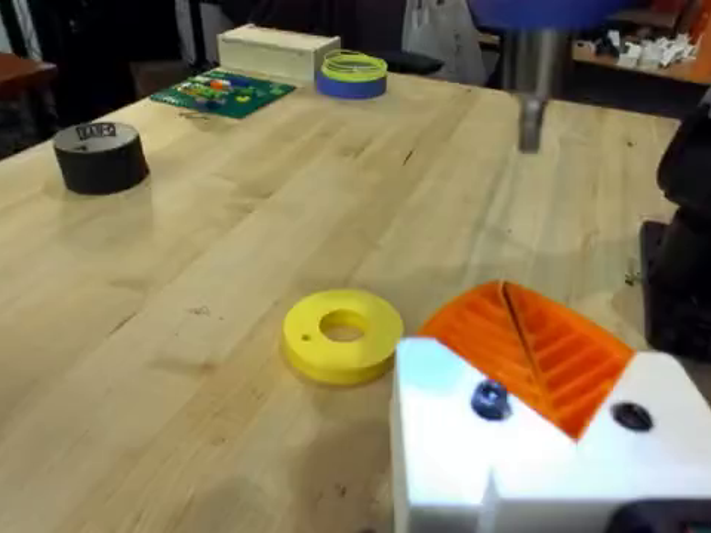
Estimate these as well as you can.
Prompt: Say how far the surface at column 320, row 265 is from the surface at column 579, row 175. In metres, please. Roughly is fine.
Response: 0.38 metres.

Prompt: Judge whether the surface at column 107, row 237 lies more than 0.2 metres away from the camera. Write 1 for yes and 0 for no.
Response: 1

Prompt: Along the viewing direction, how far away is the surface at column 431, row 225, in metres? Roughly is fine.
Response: 0.56 metres.

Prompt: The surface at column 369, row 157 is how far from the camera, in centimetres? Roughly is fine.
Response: 69 centimetres.

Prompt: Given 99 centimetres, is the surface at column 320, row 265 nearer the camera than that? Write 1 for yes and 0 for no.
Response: 1

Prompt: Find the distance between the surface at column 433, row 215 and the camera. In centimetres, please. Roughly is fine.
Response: 57 centimetres.

